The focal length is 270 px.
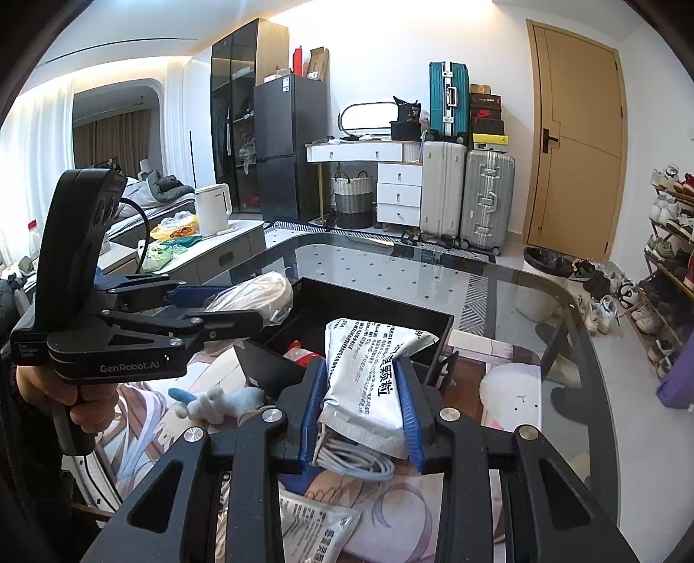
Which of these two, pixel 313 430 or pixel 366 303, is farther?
pixel 366 303

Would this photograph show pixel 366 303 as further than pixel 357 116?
No

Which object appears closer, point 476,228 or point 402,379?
point 402,379

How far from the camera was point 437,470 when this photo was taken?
0.07 m

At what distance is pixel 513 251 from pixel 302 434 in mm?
2173

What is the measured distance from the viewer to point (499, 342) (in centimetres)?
31.1

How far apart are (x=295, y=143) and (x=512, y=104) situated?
1.86 m

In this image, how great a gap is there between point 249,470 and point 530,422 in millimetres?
260

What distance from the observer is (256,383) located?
240mm

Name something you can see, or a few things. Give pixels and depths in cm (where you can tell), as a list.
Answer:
- coiled grey cable (351, 459)
- white printed pouch (369, 373): 11.6 cm
- glass table (434, 269)
- black bin (378, 303): 26.9 cm
- blue-and-white plush toy (217, 401): 20.3 cm

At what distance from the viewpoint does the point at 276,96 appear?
1733mm

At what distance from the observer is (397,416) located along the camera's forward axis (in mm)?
98

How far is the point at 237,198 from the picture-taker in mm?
2629

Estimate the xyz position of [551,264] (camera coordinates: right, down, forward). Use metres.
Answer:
(0.910, -0.168, 1.025)

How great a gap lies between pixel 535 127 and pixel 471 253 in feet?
4.13

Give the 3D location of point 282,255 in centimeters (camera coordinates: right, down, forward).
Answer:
(-18.8, -10.7, 61.8)

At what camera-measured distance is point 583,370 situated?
0.26m

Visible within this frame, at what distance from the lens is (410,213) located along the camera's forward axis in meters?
1.89
